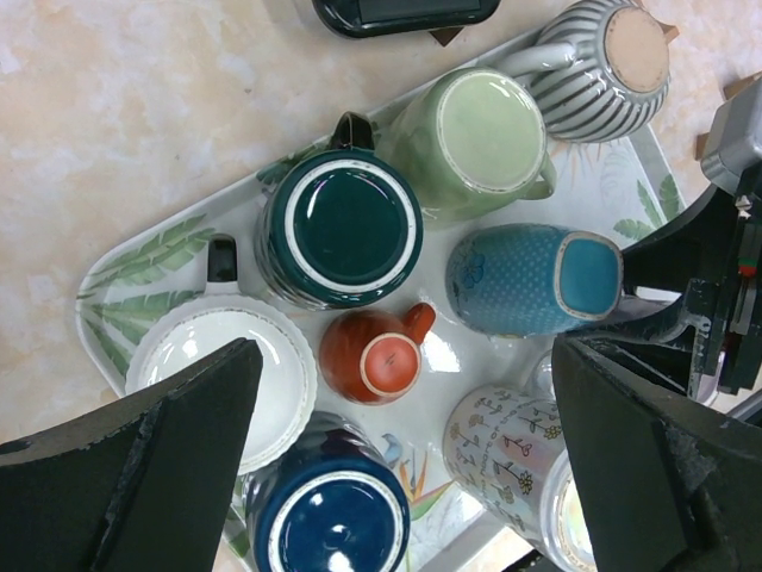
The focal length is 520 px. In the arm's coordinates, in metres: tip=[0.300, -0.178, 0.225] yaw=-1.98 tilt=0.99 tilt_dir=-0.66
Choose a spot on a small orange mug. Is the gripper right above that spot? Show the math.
Small orange mug: at (368, 352)
Where the gripper would land: (293, 336)
Gap right in the picture ≈ 0.035 m
Gap up in the picture ≈ -0.008 m
Picture right, in the arm's axes = (cos(yaw), sin(yaw)) = (cos(-1.98), sin(-1.98)) = (-0.398, -0.917)
Picture up, in the arm's axes = (-sin(yaw), cos(yaw)) = (0.917, -0.398)
Move = gap right × picture right + gap up × picture up = 0.035 × (-0.398, -0.917) + (-0.008) × (0.917, -0.398) = (-0.021, -0.029) m
Goal = tip + move = (0.300, -0.178) + (-0.021, -0.029) = (0.279, -0.207) m
Length of the move = √((-0.021)² + (-0.029)²) = 0.036 m
Lined up (within 0.02 m)? 0.036 ≥ 0.02, so no
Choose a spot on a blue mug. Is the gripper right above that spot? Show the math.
Blue mug: at (533, 277)
Where the gripper would land: (293, 336)
Gap right in the picture ≈ 0.118 m
Gap up in the picture ≈ 0.035 m
Picture right, in the arm's axes = (cos(yaw), sin(yaw)) = (cos(-1.98), sin(-1.98)) = (-0.398, -0.917)
Picture up, in the arm's axes = (-sin(yaw), cos(yaw)) = (0.917, -0.398)
Move = gap right × picture right + gap up × picture up = 0.118 × (-0.398, -0.917) + 0.035 × (0.917, -0.398) = (-0.015, -0.122) m
Goal = tip + move = (0.300, -0.178) + (-0.015, -0.122) = (0.285, -0.300) m
Length of the move = √((-0.015)² + (-0.122)²) = 0.123 m
Lined up (within 0.02 m)? 0.123 ≥ 0.02, so no
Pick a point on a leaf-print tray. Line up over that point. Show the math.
Leaf-print tray: at (617, 199)
Where the gripper would land: (293, 336)
Gap right in the picture ≈ 0.273 m
Gap up in the picture ≈ 0.114 m
Picture right, in the arm's axes = (cos(yaw), sin(yaw)) = (cos(-1.98), sin(-1.98)) = (-0.398, -0.917)
Picture up, in the arm's axes = (-sin(yaw), cos(yaw)) = (0.917, -0.398)
Move = gap right × picture right + gap up × picture up = 0.273 × (-0.398, -0.917) + 0.114 × (0.917, -0.398) = (-0.004, -0.296) m
Goal = tip + move = (0.300, -0.178) + (-0.004, -0.296) = (0.296, -0.474) m
Length of the move = √((-0.004)² + (-0.296)²) = 0.296 m
Lined up already (within 0.02 m)? 0.296 ≥ 0.02, so no
